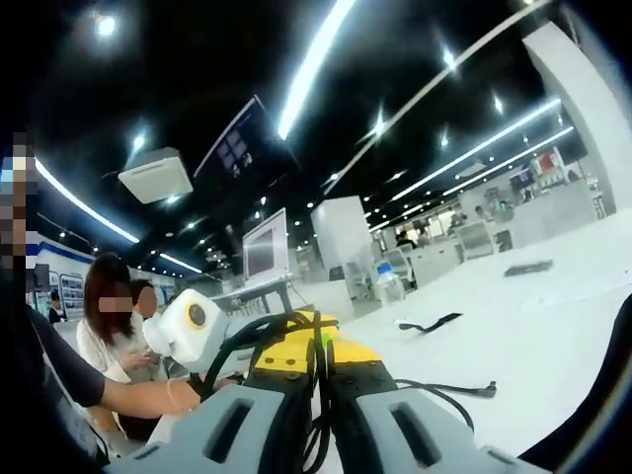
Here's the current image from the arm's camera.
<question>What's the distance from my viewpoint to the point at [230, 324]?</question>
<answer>approx. 0.21 m</answer>
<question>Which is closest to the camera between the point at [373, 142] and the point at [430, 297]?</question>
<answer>the point at [430, 297]</answer>
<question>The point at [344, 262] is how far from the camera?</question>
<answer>approx. 4.57 m</answer>
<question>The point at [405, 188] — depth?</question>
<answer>approx. 4.87 m</answer>
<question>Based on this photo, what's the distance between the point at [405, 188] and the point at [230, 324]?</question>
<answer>approx. 5.26 m</answer>
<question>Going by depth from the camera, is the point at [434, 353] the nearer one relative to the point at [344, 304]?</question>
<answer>yep</answer>
